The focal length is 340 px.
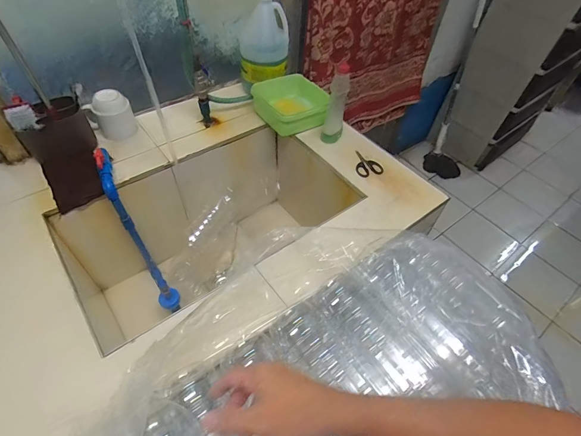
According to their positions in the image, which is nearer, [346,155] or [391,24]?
[346,155]

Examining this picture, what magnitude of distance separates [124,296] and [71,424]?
1.340 ft

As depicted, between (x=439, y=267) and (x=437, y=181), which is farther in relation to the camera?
(x=437, y=181)

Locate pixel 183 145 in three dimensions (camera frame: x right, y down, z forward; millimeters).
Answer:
(-322, -220, 1024)

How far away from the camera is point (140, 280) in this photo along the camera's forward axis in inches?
44.03

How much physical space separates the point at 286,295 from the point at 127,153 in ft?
2.01

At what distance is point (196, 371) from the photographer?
49.7 cm

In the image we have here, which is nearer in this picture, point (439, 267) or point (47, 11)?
point (439, 267)

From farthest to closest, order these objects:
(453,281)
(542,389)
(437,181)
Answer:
1. (437,181)
2. (453,281)
3. (542,389)

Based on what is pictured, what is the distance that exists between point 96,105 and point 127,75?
13.0 centimetres

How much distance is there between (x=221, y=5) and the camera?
3.419 ft

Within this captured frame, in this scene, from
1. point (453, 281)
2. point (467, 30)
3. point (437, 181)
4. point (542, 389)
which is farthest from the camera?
point (437, 181)

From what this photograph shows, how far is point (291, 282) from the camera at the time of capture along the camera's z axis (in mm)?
687

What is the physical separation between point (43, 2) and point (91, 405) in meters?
0.92

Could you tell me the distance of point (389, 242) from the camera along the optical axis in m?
0.67

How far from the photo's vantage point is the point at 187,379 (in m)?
0.49

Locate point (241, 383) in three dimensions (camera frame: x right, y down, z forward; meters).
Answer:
(-0.054, 0.181, 0.371)

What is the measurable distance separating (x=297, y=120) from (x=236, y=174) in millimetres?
253

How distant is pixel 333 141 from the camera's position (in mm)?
1049

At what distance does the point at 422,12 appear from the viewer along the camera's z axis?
1.69 m

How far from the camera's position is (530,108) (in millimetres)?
2278

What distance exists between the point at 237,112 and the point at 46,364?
817 millimetres

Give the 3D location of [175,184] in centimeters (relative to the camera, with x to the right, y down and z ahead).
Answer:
(-33.7, -9.7, 99.2)
